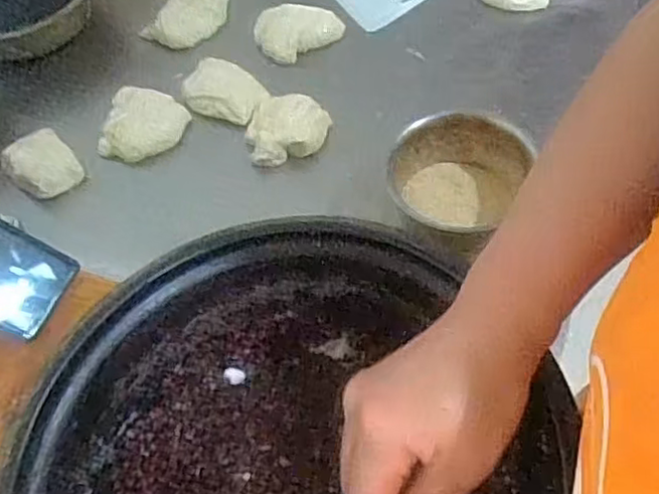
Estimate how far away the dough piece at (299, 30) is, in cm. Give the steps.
Endpoints: (253, 33), (345, 33)
True span ≈ 9.8 cm
Span in pixels = 345 − 253 = 92 px
Focal length ≈ 670 px
Distance = focal length × true span / span in pixels = 670 × 9.8 / 92 = 71.4 cm
